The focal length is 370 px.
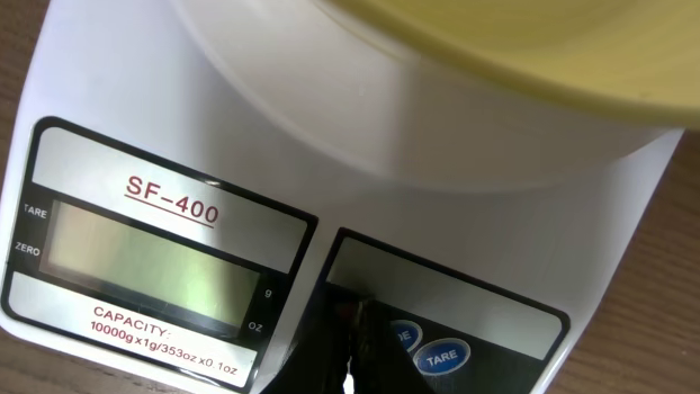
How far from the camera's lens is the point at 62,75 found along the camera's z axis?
0.266 feet

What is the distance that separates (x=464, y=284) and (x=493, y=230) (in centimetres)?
1.6

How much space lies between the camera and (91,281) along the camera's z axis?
0.092m

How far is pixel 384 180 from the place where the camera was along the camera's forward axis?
86 millimetres

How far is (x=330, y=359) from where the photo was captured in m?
0.070

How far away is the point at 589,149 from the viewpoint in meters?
0.080

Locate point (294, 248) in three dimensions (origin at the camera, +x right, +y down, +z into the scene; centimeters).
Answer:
(-1.4, 1.3, 9.1)

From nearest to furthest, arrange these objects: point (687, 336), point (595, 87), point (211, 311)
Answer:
1. point (595, 87)
2. point (211, 311)
3. point (687, 336)

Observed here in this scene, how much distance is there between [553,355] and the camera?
9.9cm

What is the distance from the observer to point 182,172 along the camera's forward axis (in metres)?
0.086

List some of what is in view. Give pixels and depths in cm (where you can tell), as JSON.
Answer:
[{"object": "pale-yellow bowl", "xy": [529, 52]}, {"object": "round platform", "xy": [416, 119], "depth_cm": 7.7}, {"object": "white scale", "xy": [80, 103], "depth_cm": 8.2}]

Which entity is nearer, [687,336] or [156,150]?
[156,150]

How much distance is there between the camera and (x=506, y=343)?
0.320 ft

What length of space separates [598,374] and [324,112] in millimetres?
127

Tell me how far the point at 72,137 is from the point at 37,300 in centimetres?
4.4

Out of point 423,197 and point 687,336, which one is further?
point 687,336

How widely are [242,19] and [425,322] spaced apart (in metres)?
0.083

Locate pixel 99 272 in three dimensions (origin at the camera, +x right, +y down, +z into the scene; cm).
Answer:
(-6.3, 1.9, 9.1)
